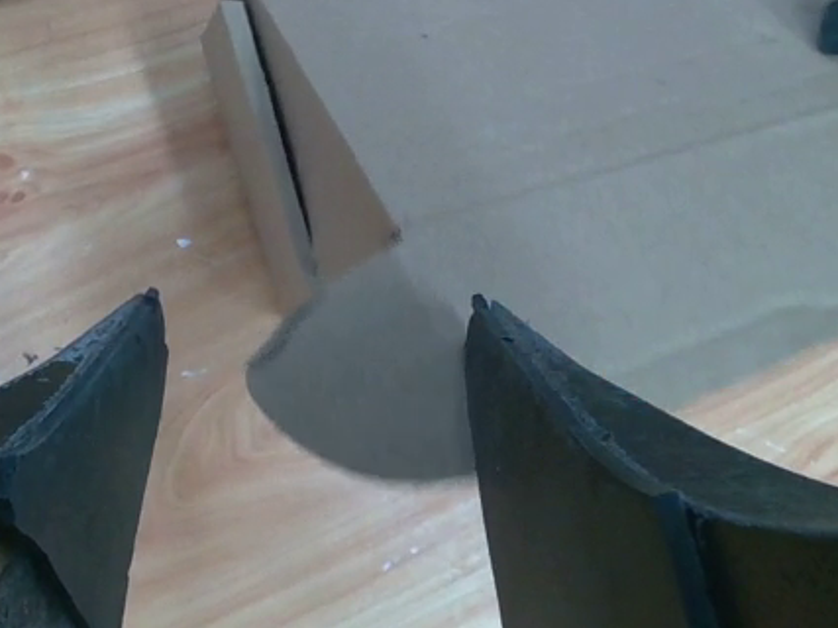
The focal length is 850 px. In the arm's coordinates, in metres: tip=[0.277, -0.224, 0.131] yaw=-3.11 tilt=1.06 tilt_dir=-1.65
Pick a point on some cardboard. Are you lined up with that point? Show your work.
Cardboard: pixel (581, 140)
Where the gripper would land if lowered vertically: (240, 331)
Gap right in the picture ≈ 0.064 m
Gap up in the picture ≈ 0.041 m
Picture right, in the arm's axes = (cos(yaw), sin(yaw)) = (cos(-3.11), sin(-3.11)) = (-1.000, -0.032)
Picture up, in the arm's axes = (-sin(yaw), cos(yaw)) = (0.032, -1.000)
Move = gap right × picture right + gap up × picture up = 0.064 × (-1.000, -0.032) + 0.041 × (0.032, -1.000) = (-0.063, -0.043) m
New position = tip + move = (0.277, -0.224) + (-0.063, -0.043) = (0.214, -0.267) m
Length of the move = √((-0.063)² + (-0.043)²) = 0.076 m
Lined up (within 0.02 m)? 0.076 ≥ 0.02, so no
